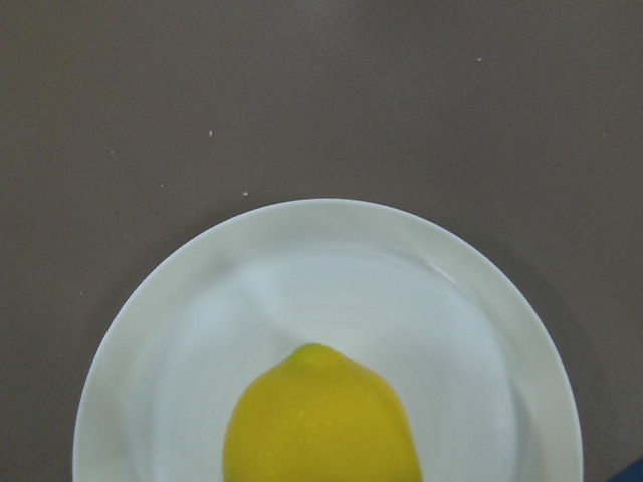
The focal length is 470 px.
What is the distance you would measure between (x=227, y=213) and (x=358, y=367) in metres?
0.086

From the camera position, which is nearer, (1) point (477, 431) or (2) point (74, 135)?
(1) point (477, 431)

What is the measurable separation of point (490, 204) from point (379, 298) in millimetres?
65

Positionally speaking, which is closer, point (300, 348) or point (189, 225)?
point (300, 348)

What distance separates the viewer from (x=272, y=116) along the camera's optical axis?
21.1cm

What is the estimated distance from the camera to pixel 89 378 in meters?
0.174

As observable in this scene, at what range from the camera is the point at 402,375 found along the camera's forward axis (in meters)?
0.187

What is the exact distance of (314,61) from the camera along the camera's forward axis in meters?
0.215

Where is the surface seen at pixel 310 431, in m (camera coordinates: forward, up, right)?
(0.140, -0.056, -0.003)

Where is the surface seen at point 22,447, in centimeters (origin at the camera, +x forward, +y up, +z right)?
(18.8, -8.2, -12.1)

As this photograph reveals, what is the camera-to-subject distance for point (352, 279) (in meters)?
0.192

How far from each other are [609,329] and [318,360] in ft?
0.413

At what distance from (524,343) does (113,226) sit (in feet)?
0.580

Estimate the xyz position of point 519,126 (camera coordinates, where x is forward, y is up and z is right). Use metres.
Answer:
(0.210, 0.053, 0.089)

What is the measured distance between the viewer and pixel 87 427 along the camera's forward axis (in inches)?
6.77

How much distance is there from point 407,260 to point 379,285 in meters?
0.015

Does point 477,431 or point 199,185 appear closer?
point 477,431

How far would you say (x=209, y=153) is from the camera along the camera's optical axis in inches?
8.19

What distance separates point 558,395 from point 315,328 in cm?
9.6

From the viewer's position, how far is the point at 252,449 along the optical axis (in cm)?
14.3

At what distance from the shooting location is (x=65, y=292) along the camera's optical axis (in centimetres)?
19.8
